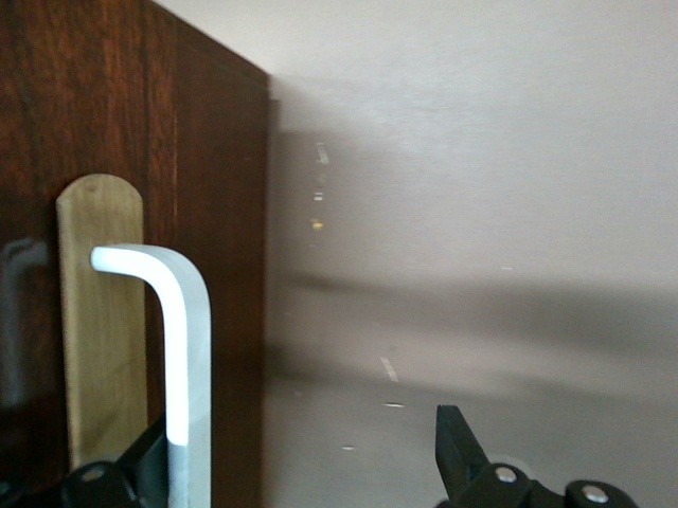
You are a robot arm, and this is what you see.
[request] Vertical offset of the pale wood plate @ (101, 318) w.r.t. gripper axis, tool frame.
[A] 4.5 cm down
[B] 4.5 cm up
[reply] B
[request] To center the gripper on the handle @ (182, 360), go left or right?
[A] left
[B] right
[reply] A
[request] does the tool need to go right to center on the pale wood plate @ (101, 318)
[A] Yes
[B] No
[reply] B
